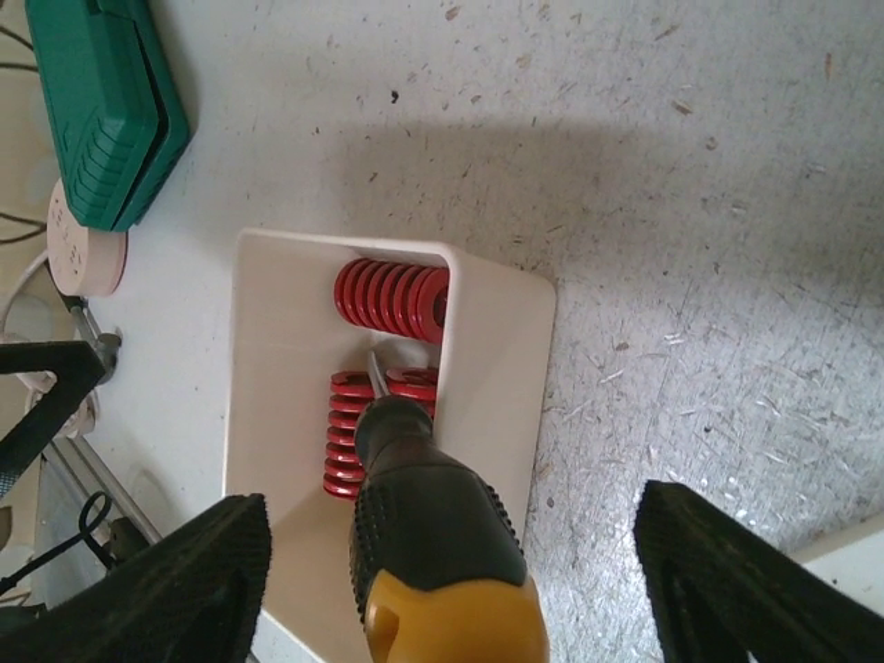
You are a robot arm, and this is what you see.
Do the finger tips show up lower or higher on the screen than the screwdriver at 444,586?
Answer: The finger tips are higher in the image.
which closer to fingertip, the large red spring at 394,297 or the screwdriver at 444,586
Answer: Of the screwdriver and the large red spring at 394,297, the fingertips are closer to the screwdriver.
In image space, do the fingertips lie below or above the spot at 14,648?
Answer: In the photo, the fingertips are above the spot at 14,648.
